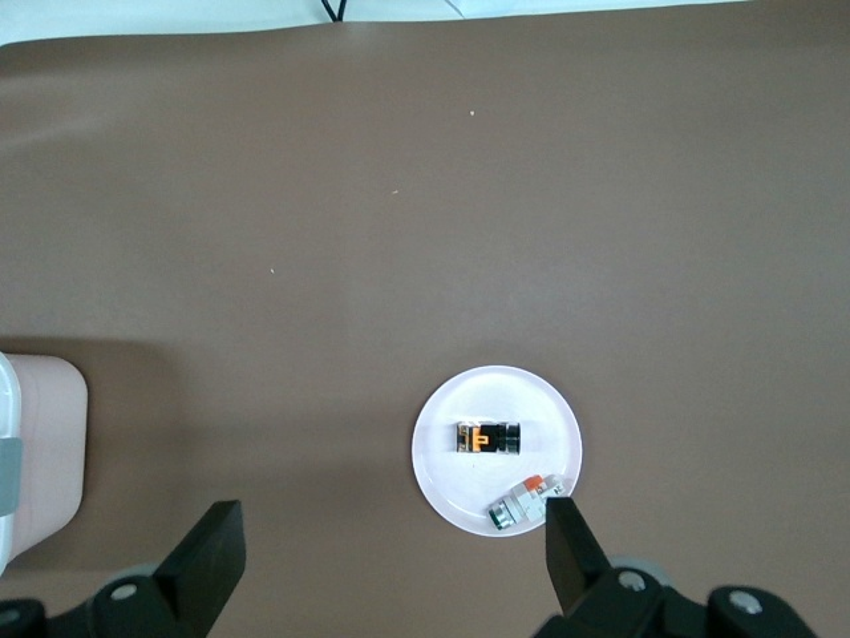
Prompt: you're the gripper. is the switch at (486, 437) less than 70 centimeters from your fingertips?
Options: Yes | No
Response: Yes

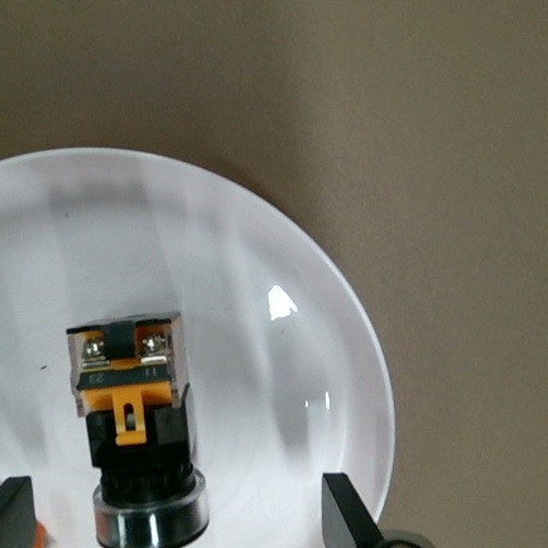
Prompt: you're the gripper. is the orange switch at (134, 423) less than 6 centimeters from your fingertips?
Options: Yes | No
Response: Yes

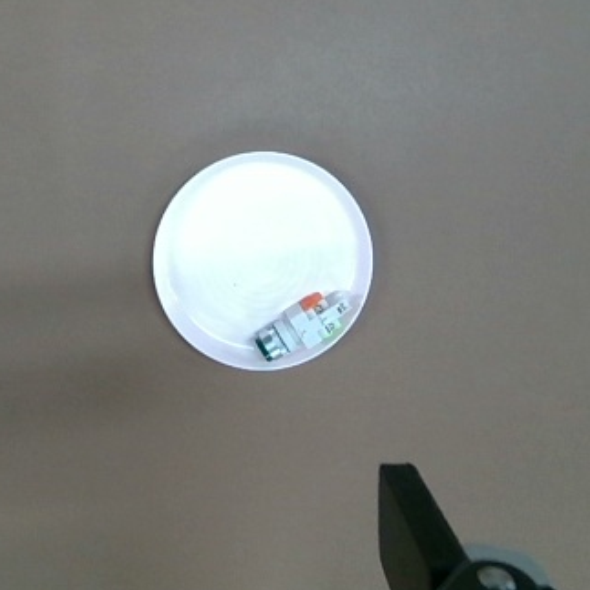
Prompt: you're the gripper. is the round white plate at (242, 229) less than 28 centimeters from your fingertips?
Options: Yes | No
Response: No

